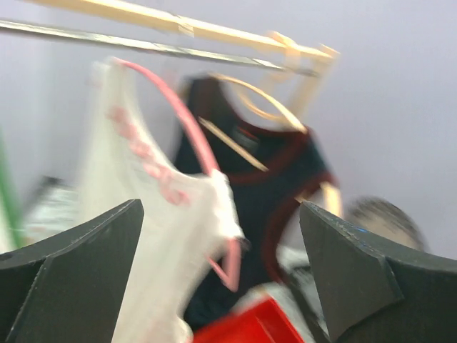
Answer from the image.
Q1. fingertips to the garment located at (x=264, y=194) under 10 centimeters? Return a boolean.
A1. False

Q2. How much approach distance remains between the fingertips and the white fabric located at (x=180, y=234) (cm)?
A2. 7.8 centimeters.

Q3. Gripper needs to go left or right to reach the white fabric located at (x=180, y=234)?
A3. Left.

